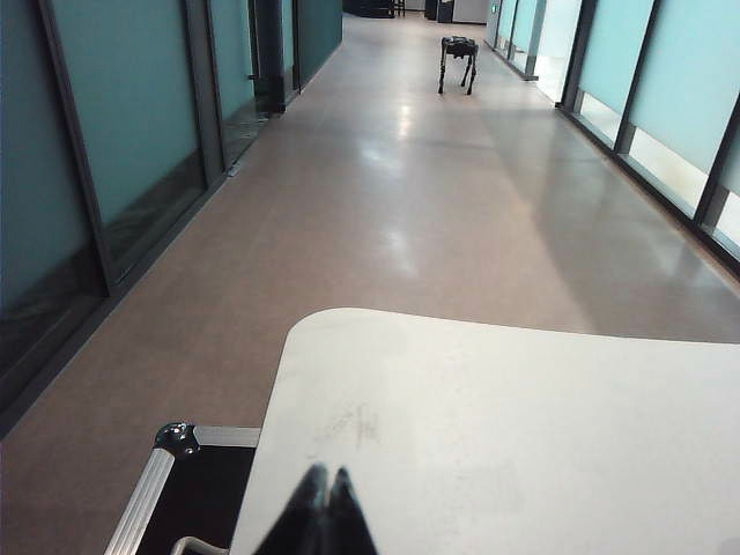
**Question:** Report the depth value at the point at x=532, y=182.
(1) 2.8 meters (2) 1.3 meters
**Answer:** 1

**Question:** I need to know if the point at x=297, y=236 is closer than 1 meter to the camera.
(1) Yes (2) No
**Answer:** 2

**Question:** What's the range from the camera to the point at x=587, y=416?
(1) 0.3 meters (2) 3.3 meters (3) 0.7 meters (4) 1.5 meters
**Answer:** 1

**Question:** Distance, the point at x=577, y=67 to the point at x=611, y=172?
(1) 2.0 meters (2) 1.3 meters
**Answer:** 2

**Question:** What's the distance from my viewpoint to the point at x=154, y=323?
(1) 0.8 meters (2) 1.6 meters (3) 1.1 meters (4) 2.2 meters
**Answer:** 2

**Question:** What distance separates the point at x=391, y=95 from the point at x=297, y=236?
(1) 2.6 meters (2) 1.6 meters (3) 4.3 meters
**Answer:** 1

**Question:** Distance of the point at x=611, y=172 from the lens?
(1) 3.0 meters (2) 11.2 meters (3) 5.8 meters
**Answer:** 1

